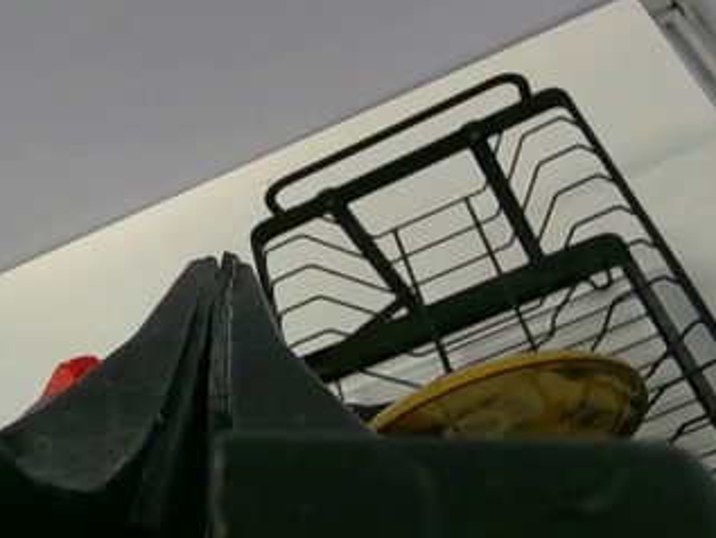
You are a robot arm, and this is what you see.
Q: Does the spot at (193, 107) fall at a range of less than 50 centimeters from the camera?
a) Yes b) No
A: b
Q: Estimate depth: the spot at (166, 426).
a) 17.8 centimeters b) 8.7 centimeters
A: b
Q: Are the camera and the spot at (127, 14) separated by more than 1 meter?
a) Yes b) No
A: b
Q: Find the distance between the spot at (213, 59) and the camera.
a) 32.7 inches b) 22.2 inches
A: a
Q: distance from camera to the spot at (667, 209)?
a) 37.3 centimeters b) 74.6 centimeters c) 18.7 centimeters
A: b
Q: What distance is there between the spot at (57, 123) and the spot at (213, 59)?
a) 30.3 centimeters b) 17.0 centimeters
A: b
